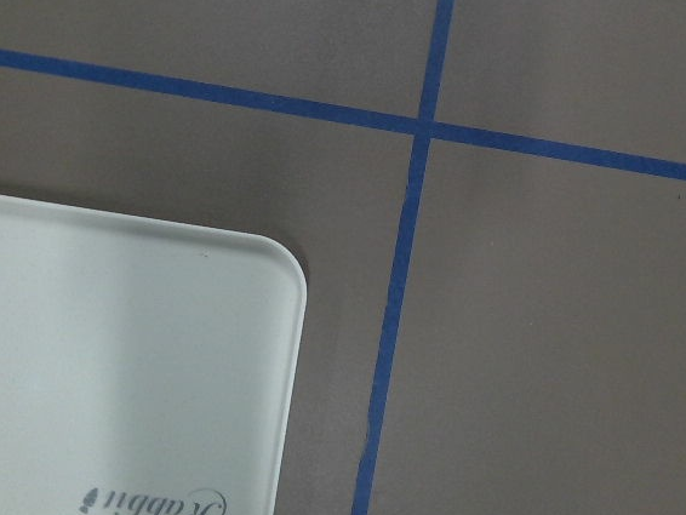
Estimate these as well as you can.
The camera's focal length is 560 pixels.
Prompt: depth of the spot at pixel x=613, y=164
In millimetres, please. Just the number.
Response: 346

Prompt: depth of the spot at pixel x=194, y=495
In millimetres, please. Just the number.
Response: 346

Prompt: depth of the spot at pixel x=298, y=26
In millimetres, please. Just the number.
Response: 338

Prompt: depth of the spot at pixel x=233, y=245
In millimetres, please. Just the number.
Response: 338

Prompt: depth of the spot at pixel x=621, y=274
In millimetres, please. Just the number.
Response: 349

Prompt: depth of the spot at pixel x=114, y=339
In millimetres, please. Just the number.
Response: 340

